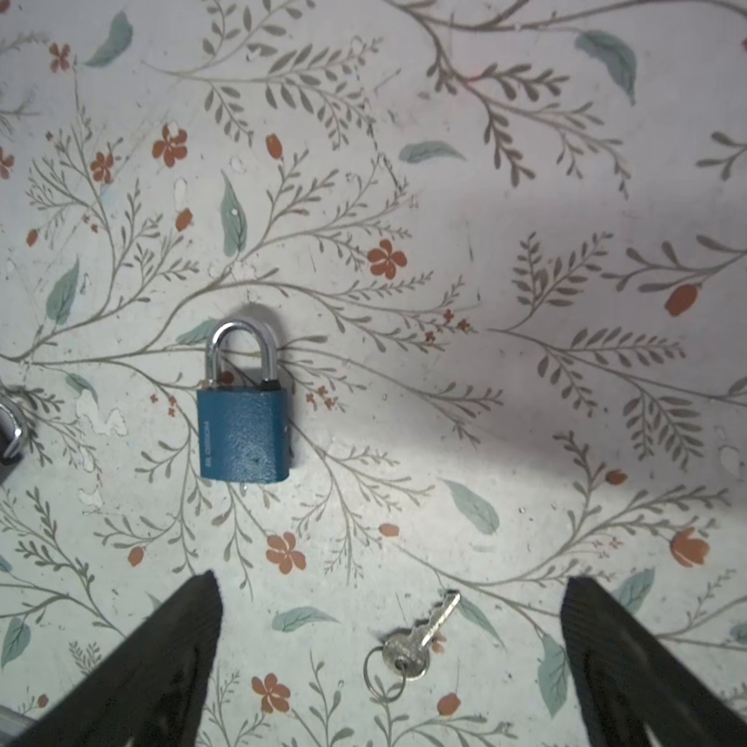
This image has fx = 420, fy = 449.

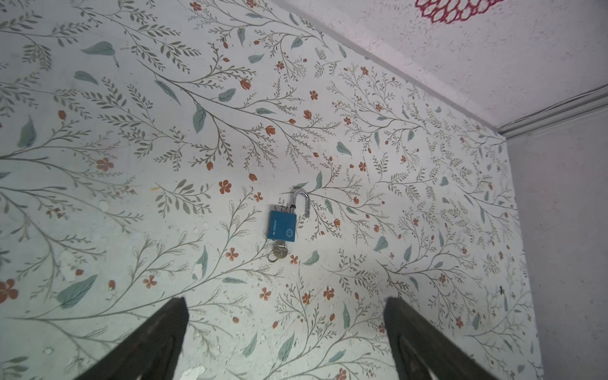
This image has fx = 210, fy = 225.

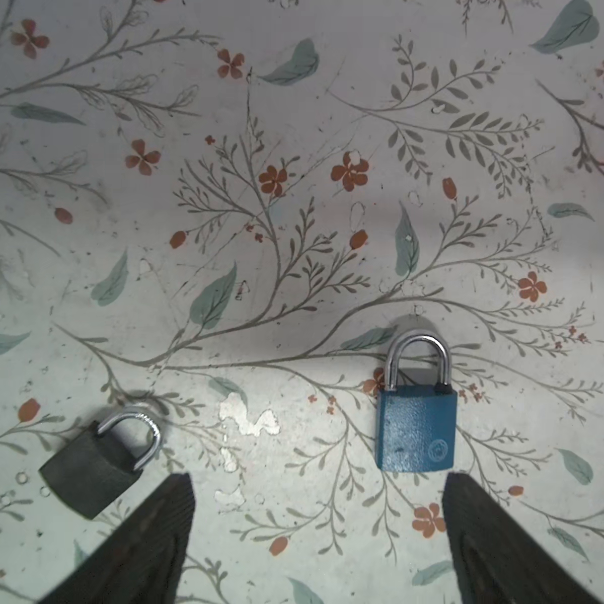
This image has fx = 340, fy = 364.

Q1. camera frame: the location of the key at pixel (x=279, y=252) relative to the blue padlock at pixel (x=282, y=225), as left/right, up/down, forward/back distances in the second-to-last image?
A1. left by 0.003 metres; down by 0.035 metres; forward by 0.003 metres

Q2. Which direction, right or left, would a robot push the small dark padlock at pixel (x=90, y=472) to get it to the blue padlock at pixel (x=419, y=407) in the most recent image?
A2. right

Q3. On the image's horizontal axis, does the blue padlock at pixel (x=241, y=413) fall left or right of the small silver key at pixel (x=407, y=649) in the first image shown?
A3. left

